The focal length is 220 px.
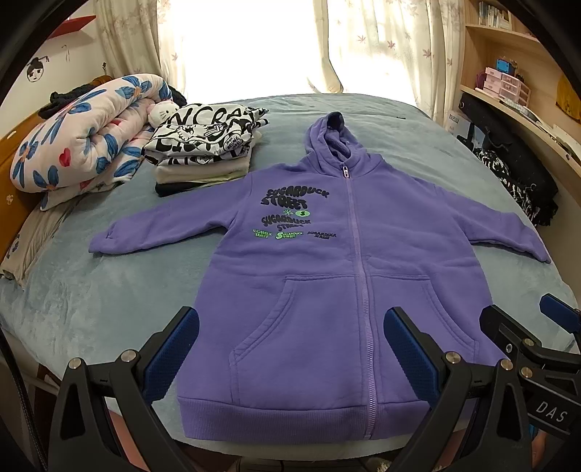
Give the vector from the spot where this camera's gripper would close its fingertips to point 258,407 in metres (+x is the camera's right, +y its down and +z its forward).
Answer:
(-0.036, 0.143, 0.071)

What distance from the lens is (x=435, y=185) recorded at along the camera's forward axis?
49.5 cm

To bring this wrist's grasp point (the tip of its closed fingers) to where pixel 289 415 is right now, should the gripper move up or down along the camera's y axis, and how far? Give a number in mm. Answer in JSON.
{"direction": "down", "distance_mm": 145}

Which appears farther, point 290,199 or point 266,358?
point 290,199

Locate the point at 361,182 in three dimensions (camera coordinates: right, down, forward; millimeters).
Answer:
(164, -152, 498)

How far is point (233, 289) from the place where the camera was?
32.4cm

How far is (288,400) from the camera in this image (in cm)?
20.7

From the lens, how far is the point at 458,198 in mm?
467

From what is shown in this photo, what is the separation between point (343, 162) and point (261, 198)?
23.5 cm

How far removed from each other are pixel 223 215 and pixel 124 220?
31.1 cm

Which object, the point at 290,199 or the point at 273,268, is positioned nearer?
the point at 273,268

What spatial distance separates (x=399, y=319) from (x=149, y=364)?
110 mm

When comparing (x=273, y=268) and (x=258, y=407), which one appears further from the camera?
(x=273, y=268)

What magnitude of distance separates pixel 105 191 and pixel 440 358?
0.968 metres

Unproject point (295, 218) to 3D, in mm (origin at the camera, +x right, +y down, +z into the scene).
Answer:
(7, -55, 428)

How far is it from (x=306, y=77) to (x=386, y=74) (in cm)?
52.1

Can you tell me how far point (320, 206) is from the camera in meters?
0.454

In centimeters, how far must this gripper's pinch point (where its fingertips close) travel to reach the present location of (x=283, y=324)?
16.7

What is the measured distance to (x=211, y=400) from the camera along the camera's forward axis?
0.205 meters

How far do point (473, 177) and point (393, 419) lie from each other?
744 millimetres

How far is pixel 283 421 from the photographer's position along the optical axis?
18.8 centimetres

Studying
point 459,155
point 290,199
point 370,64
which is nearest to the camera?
point 290,199

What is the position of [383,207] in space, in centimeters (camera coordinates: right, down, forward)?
(19.4, -8.5, 44.2)

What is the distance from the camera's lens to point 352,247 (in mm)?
375

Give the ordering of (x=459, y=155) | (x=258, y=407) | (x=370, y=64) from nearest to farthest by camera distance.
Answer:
(x=258, y=407) < (x=459, y=155) < (x=370, y=64)

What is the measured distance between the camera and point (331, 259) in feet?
1.176

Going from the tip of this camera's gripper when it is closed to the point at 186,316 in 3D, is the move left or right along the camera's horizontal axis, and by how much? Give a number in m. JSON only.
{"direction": "left", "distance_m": 0.050}
